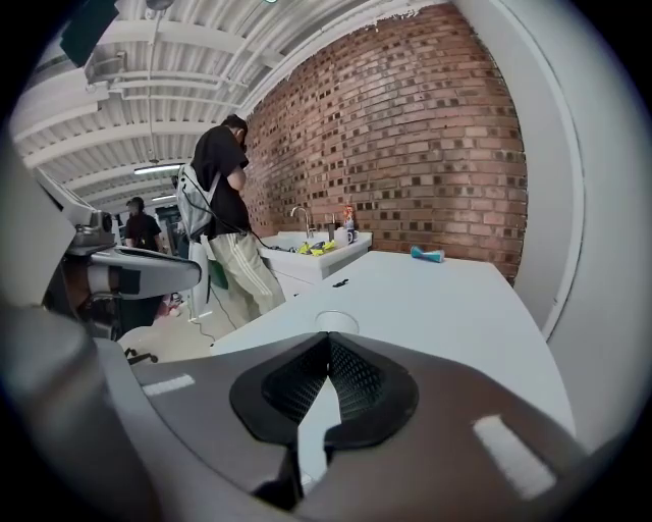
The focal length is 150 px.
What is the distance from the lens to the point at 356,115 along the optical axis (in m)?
0.758

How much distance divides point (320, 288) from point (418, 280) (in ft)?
1.003

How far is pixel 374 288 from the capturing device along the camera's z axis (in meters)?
0.431

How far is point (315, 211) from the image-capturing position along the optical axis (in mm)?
1191

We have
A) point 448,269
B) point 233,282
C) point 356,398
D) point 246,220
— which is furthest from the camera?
point 233,282

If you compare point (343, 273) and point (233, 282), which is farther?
point (233, 282)

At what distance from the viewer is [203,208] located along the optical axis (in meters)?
0.621

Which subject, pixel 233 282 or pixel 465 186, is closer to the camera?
pixel 465 186

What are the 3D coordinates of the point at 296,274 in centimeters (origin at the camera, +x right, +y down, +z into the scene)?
(-15.6, 8.3, 75.6)

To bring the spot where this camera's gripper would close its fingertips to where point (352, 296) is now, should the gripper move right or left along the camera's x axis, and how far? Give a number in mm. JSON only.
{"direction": "right", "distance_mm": 73}

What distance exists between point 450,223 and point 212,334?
6.551 feet

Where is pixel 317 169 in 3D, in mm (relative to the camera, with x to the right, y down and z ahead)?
(-81, -664, 1064)

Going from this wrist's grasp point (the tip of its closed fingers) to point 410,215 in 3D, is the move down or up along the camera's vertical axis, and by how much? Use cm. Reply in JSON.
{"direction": "up", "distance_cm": 28.4}

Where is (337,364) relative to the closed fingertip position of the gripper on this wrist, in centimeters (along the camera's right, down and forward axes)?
(1.3, 1.4, -2.1)

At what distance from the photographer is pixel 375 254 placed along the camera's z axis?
0.744m

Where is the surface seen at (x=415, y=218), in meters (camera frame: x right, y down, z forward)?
(0.467, -0.212, 0.751)

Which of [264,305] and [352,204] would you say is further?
[352,204]

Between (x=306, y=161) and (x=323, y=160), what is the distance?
0.604 feet

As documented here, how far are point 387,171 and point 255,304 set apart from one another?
1226mm

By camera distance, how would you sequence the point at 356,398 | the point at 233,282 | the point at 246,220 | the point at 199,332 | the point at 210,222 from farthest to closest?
the point at 199,332
the point at 233,282
the point at 246,220
the point at 210,222
the point at 356,398

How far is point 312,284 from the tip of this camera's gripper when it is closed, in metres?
0.600

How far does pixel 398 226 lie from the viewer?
82.0 centimetres

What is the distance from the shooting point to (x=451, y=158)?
544 millimetres

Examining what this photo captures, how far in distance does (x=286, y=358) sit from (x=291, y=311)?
30.8 centimetres

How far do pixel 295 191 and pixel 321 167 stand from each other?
336 mm

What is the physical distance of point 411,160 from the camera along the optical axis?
2.203 ft

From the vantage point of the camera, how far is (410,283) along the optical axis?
43.0 centimetres
